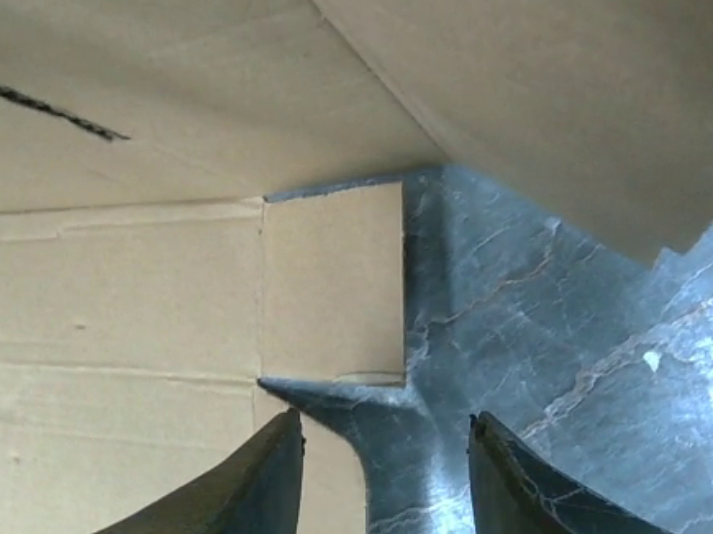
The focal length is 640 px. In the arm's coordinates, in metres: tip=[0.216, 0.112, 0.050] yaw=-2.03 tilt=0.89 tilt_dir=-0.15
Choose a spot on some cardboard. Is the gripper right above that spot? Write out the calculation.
Cardboard: pixel (72, 354)
Where the gripper would land: (436, 405)
Offset right in the image ≈ -0.138 m
Offset up in the image ≈ 0.013 m
Image right, in the arm's axes = (cos(yaw), sin(yaw)) = (cos(-2.03), sin(-2.03)) = (-0.443, -0.896)
Image up, in the arm's axes = (-sin(yaw), cos(yaw)) = (0.896, -0.443)
Move = offset right * image right + offset up * image up = -0.138 * (-0.443, -0.896) + 0.013 * (0.896, -0.443) = (0.073, 0.118) m
Target = tip + move = (0.216, 0.112) + (0.073, 0.118) = (0.289, 0.230) m
Length of the move = sqrt(0.073^2 + 0.118^2) = 0.139 m
Lined up (within 0.02 m)? 0.139 >= 0.02, so no
